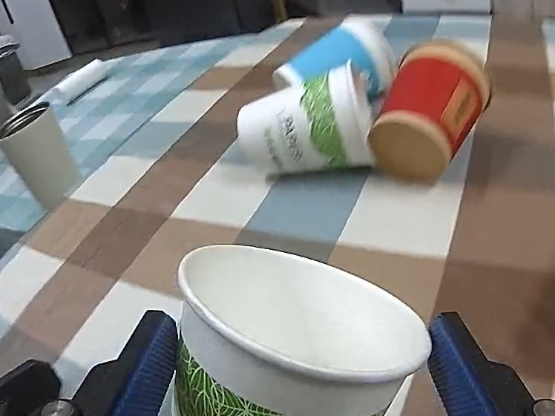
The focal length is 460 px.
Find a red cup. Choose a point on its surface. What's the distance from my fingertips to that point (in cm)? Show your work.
Where the fingertips would meet: at (303, 332), depth ≈ 12.9 cm
Red cup: at (438, 92), depth ≈ 27.8 cm
Ahead = object depth − fingertip depth = 27.8 − 12.9 = 14.9 cm
Right of the fingertips ≈ 8.8 cm
Down from the fingertips ≈ -11.0 cm
Distance = √(ahead² + right² + down²) = √(14.9² + 8.8² + (-11.0)²) = 20.5 cm
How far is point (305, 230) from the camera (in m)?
0.291
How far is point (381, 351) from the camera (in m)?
0.112
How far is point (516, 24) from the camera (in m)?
0.486
